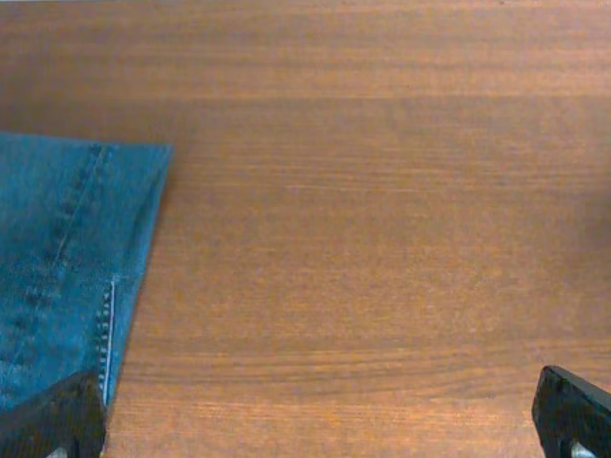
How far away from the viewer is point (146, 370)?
1.110 feet

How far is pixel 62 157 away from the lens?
0.365m

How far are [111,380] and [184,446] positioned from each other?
0.073 metres

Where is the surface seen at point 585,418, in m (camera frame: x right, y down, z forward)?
(0.049, 0.034, 0.076)

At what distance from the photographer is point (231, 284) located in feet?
1.192

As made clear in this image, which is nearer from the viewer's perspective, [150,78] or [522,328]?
[522,328]

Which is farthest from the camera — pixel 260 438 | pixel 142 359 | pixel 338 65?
pixel 338 65

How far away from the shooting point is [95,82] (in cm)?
46.4

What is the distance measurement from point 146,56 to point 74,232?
0.223 meters

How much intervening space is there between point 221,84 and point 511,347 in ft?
1.175

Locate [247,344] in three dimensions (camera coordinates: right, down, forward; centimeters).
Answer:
(-4.4, 8.9, 34.2)

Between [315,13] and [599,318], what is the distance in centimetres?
40.5

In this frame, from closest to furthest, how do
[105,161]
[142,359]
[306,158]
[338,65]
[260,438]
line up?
[260,438] < [142,359] < [105,161] < [306,158] < [338,65]

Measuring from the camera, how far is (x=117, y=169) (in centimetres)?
37.1

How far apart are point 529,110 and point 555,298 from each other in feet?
0.608

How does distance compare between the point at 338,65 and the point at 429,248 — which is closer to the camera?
the point at 429,248

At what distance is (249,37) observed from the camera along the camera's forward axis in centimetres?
47.8

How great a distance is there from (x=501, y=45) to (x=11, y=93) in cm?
50.5

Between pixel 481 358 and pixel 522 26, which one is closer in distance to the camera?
pixel 481 358

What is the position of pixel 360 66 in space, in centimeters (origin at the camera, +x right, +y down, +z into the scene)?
(5.6, -16.5, 45.2)

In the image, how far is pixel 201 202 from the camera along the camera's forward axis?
15.64 inches

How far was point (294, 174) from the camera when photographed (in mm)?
404

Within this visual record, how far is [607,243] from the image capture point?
357 millimetres
